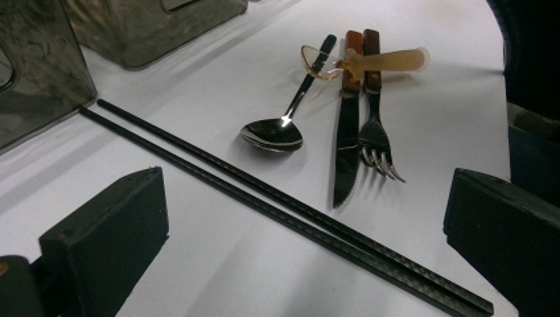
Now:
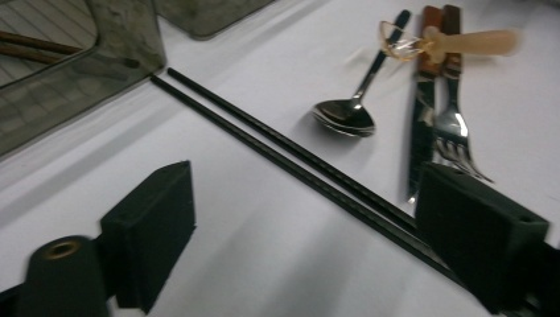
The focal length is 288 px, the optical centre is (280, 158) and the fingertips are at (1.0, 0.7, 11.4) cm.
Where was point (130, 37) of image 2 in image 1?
[54, 71]
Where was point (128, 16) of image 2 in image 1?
[50, 49]
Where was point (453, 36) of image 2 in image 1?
[371, 56]
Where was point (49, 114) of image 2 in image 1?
out of view
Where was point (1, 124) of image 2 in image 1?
out of view
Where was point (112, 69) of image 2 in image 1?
[35, 103]
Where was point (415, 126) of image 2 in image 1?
[339, 138]
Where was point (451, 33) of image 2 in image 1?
[370, 54]
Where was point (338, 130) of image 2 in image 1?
[267, 147]
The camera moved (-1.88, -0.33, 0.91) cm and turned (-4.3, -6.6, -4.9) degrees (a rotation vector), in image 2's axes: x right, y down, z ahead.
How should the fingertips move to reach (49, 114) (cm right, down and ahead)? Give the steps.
Match in image 1: out of view, so can't triangulate
Depth ≈ 13.8 cm
Right of the camera = (x - centre x) · depth / focal length = (49 - 280) · 13.8 / 288 = -11.1 cm
Down from the camera = (y - centre y) · depth / focal length = (114 - 158) · 13.8 / 288 = -2.1 cm
From the fingertips = (right, down, depth) - fingertips = (-11.1, -2.1, 13.8) - (1.0, 0.7, 11.4) = (-12.1, -2.8, 2.4) cm
Is that point where the fingertips would close? no
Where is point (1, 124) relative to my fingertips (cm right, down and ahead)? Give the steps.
Match in image 1: out of view, so can't triangulate
Depth ≈ 12.4 cm
Right of the camera = (x - centre x) · depth / focal length = (1 - 280) · 12.4 / 288 = -12.0 cm
Down from the camera = (y - centre y) · depth / focal length = (124 - 158) · 12.4 / 288 = -1.5 cm
From the fingertips = (right, down, depth) - fingertips = (-12.0, -1.5, 12.4) - (1.0, 0.7, 11.4) = (-13.0, -2.2, 1.0) cm
Is that point where the fingertips would close? no
